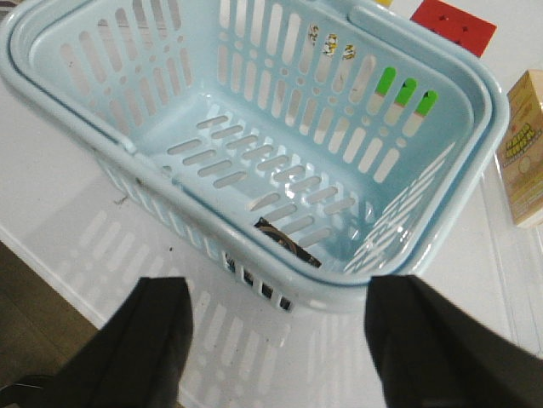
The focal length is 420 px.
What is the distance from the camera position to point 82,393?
7.3cm

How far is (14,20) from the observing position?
0.909 ft

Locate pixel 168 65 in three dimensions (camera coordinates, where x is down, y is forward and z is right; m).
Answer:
(-0.142, 0.426, -0.105)

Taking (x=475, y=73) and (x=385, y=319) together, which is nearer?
(x=385, y=319)

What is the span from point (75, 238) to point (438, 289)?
0.358m

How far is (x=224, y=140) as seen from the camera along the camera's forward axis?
1.541 feet

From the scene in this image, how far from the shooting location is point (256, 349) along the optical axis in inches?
14.79

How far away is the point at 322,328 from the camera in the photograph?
0.390m

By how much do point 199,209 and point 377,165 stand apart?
0.241 metres

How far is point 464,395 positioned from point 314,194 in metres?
0.376

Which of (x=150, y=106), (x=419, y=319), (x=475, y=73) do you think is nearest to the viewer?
(x=419, y=319)

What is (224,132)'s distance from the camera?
0.475 metres

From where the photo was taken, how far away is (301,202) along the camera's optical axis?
44.1 cm

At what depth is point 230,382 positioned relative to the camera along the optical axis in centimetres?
36.1

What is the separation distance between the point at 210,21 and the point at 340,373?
0.354 metres

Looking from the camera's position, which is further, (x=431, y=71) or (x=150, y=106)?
(x=150, y=106)

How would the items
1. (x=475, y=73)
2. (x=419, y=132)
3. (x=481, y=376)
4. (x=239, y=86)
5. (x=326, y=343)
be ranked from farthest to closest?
(x=239, y=86)
(x=326, y=343)
(x=419, y=132)
(x=475, y=73)
(x=481, y=376)

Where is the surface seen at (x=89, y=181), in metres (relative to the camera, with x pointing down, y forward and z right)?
(-0.024, 0.436, -0.189)

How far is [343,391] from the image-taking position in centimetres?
36.7

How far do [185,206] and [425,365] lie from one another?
170mm

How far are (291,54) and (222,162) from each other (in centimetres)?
13.4

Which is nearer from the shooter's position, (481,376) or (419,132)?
(481,376)

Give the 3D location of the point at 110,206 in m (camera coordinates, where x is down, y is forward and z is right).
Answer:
(0.002, 0.425, -0.163)
